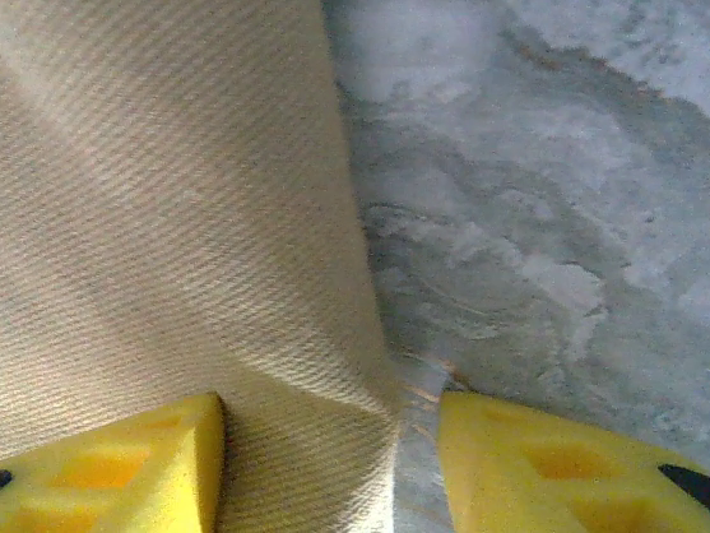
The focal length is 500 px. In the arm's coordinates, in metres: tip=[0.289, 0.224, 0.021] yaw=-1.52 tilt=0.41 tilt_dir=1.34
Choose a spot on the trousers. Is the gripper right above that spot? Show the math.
Trousers: at (134, 176)
Going straight down, the gripper lands at: (333, 416)
Gap right in the picture: about -0.033 m
Gap up in the picture: about 0.046 m
Picture right, in the arm's axes = (cos(yaw), sin(yaw)) = (cos(-1.52), sin(-1.52)) = (0.051, -0.999)
Picture up, in the arm's axes = (-sin(yaw), cos(yaw)) = (0.999, 0.051)
Move = gap right * picture right + gap up * picture up = -0.033 * (0.051, -0.999) + 0.046 * (0.999, 0.051) = (0.044, 0.035) m
Target = tip + move = (0.289, 0.224) + (0.044, 0.035) = (0.333, 0.259) m
Length of the move = sqrt(0.044^2 + 0.035^2) = 0.056 m
Lined up (within 0.02 m)? 0.056 >= 0.02, so no
